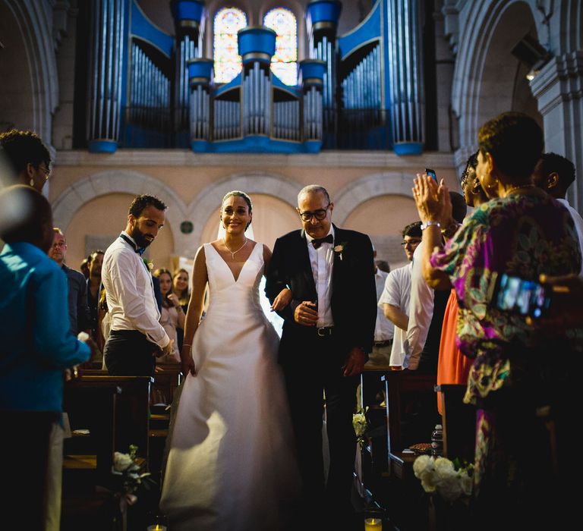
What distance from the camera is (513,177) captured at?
2.46 metres

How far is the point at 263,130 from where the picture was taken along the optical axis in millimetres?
11695

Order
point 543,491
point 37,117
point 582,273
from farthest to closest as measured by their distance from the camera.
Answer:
1. point 37,117
2. point 582,273
3. point 543,491

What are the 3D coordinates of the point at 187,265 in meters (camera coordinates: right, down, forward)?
(-1.68, -0.01, 11.45)

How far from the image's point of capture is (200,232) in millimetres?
11820

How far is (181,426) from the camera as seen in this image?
4.09 meters

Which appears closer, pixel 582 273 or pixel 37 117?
pixel 582 273

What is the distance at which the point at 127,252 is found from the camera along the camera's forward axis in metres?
4.46

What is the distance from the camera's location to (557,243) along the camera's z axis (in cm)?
232

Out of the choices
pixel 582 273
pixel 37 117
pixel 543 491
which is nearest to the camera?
pixel 543 491

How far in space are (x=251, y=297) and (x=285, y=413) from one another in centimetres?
73

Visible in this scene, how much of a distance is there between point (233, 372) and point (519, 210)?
2.25m

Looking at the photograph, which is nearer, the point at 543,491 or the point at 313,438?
the point at 543,491

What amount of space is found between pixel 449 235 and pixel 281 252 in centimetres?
114

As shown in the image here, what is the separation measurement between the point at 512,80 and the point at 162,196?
239 inches

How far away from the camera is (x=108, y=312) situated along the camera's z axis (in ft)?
16.0

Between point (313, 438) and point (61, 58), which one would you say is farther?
point (61, 58)

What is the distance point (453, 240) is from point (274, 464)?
2.05 metres

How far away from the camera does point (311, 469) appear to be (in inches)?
153

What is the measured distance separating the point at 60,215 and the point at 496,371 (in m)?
10.5

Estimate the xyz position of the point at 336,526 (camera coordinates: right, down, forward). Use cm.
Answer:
(23, 135, 366)

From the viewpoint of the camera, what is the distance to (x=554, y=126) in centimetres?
827

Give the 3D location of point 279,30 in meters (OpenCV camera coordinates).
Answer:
(-0.23, -4.52, 13.68)
